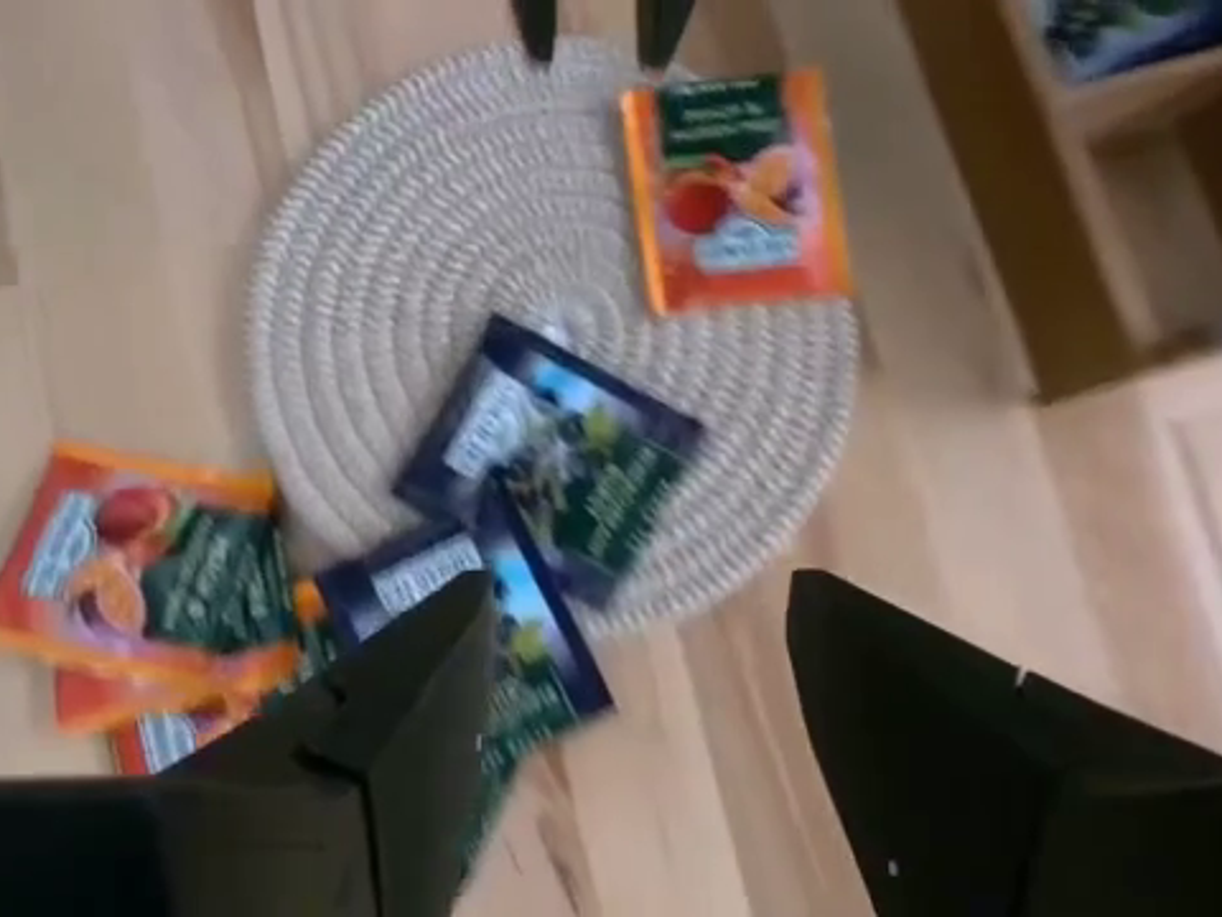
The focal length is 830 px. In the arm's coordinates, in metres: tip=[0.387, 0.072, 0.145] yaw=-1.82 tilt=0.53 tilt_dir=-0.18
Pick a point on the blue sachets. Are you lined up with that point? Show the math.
Blue sachets: at (543, 459)
Going straight down, the gripper lands at: (628, 600)
Gap right in the image ~ -0.025 m
Gap up in the image ~ 0.042 m
Image right, in the arm's axes = (cos(yaw), sin(yaw)) = (cos(-1.82), sin(-1.82)) = (-0.247, -0.969)
Image up, in the arm's axes = (-sin(yaw), cos(yaw)) = (0.969, -0.247)
Move = gap right * image right + gap up * image up = -0.025 * (-0.247, -0.969) + 0.042 * (0.969, -0.247) = (0.047, 0.014) m
Target = tip + move = (0.387, 0.072) + (0.047, 0.014) = (0.434, 0.086) m
Length of the move = sqrt(0.047**2 + 0.014**2) = 0.049 m
Lined up (within 0.02 m)? 0.049 >= 0.02, so no
